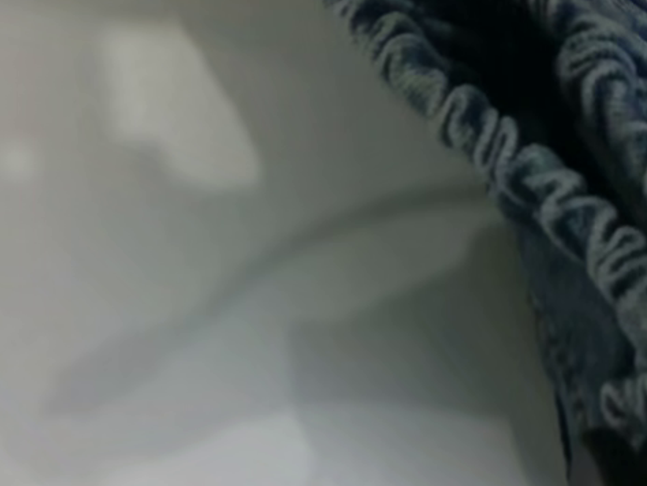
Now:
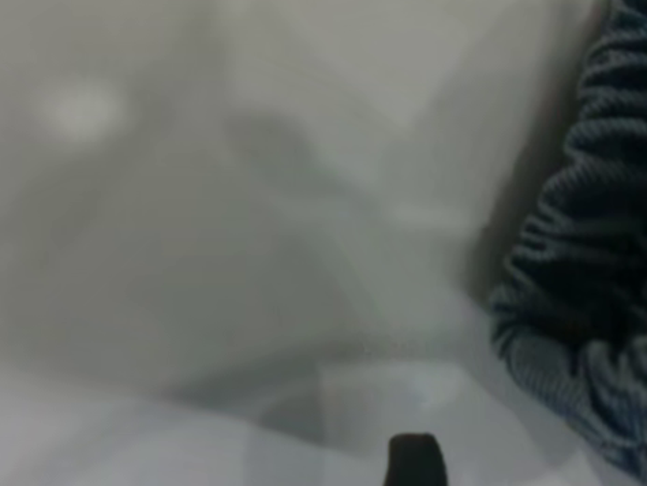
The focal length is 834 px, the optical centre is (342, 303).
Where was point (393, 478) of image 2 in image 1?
on the gripper
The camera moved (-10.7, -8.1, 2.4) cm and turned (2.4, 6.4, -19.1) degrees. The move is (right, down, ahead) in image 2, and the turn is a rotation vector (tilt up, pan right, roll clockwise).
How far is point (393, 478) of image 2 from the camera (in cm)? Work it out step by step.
Match in image 1: it moves with the camera, so can't triangulate
Depth by eye ≈ 11.0 cm
